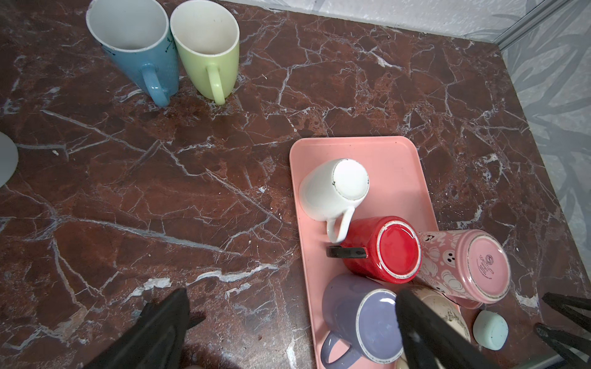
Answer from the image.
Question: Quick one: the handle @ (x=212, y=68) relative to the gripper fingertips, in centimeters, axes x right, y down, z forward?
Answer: (-10.3, -18.7, 16.8)

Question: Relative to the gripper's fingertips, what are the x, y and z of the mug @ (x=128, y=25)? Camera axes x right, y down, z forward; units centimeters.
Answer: (-21.6, -24.5, 17.5)

